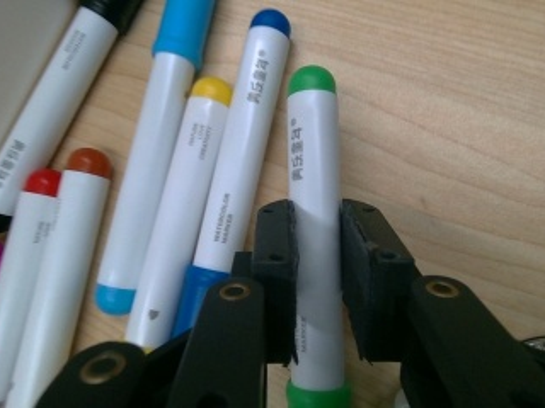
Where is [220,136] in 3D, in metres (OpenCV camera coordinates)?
(-0.017, -0.022, 0.123)

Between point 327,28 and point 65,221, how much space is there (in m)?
0.11

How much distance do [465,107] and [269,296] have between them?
0.10 metres

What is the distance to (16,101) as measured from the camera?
0.13m

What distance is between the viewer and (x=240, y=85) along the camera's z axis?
122mm

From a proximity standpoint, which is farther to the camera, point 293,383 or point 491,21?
point 491,21

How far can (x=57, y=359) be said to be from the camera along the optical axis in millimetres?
123

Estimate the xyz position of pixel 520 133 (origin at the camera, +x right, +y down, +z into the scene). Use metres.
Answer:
(0.080, -0.023, 0.116)

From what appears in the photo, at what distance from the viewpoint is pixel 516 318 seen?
10.8 cm

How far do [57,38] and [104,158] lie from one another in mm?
49

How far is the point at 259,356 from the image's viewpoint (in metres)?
0.05

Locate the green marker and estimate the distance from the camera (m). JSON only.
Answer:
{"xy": [315, 211], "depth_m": 0.089}

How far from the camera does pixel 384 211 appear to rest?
0.12 metres

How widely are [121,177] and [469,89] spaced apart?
0.415ft

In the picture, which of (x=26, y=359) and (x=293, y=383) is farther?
(x=26, y=359)

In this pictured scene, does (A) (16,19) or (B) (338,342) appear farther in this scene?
(A) (16,19)

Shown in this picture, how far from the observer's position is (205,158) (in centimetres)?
12.1

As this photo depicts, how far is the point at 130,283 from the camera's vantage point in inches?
4.65
